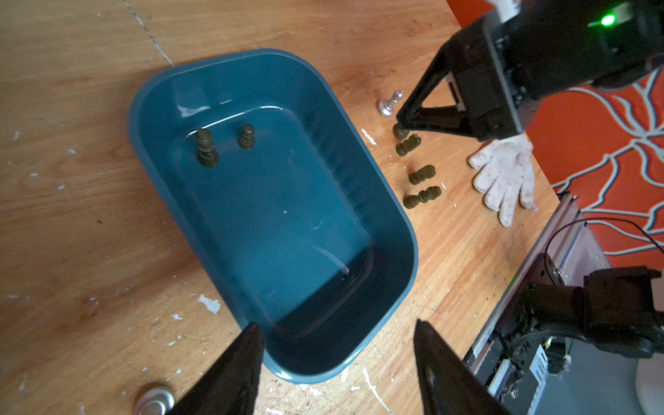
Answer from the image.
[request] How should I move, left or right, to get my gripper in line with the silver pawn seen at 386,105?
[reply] right
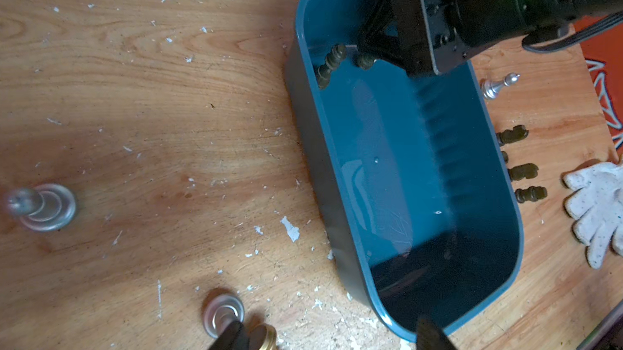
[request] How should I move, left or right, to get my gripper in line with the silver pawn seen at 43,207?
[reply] left
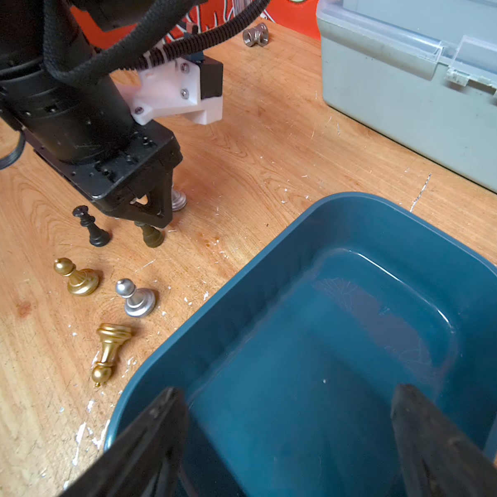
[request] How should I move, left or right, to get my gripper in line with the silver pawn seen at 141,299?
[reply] left
